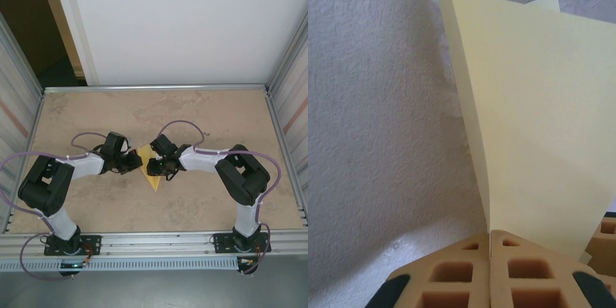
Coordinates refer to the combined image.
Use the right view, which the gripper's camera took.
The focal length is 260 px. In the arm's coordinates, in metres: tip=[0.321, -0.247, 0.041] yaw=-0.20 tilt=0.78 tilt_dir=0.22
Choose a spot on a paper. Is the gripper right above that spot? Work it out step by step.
Paper: at (556, 136)
Where the gripper would land: (451, 220)
Offset right in the picture ≈ 0.041 m
Offset up in the picture ≈ 0.035 m
Picture right, in the arm's axes = (cos(yaw), sin(yaw)) = (cos(-0.20), sin(-0.20)) = (0.980, -0.199)
Picture up, in the arm's axes = (-sin(yaw), cos(yaw)) = (0.199, 0.980)
Move = offset right × picture right + offset up × picture up = 0.041 × (0.980, -0.199) + 0.035 × (0.199, 0.980) = (0.047, 0.026) m
New position = tip + move = (0.321, -0.247) + (0.047, 0.026) = (0.368, -0.221) m
Length of the move = √(0.047² + 0.026²) = 0.054 m
Lined up (within 0.02 m)? 0.054 ≥ 0.02, so no
